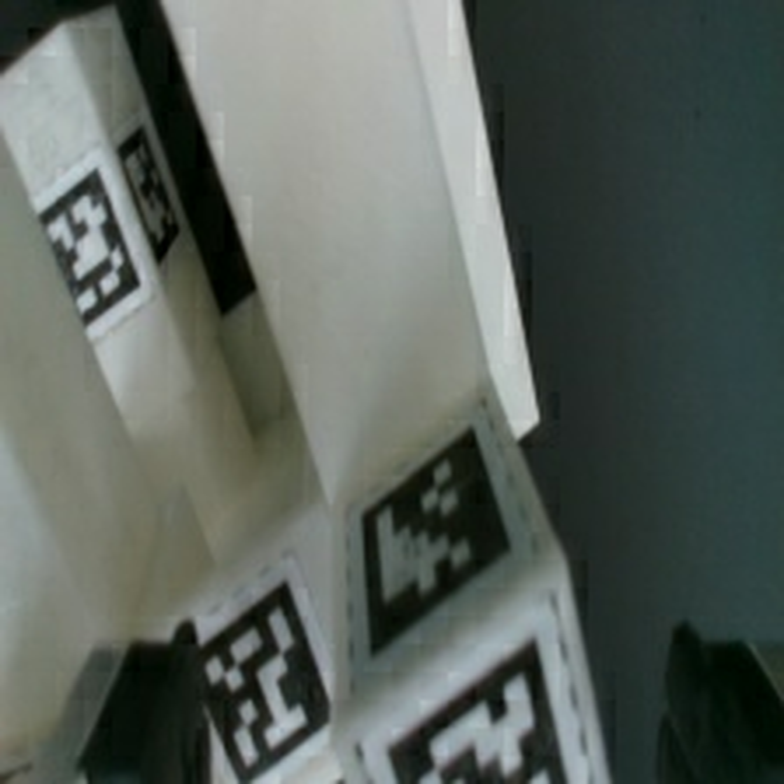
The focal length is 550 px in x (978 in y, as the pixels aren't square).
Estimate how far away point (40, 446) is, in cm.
8.4
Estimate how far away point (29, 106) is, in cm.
12.7
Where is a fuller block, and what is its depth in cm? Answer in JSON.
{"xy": [467, 656], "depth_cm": 6.6}
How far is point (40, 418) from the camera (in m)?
0.086
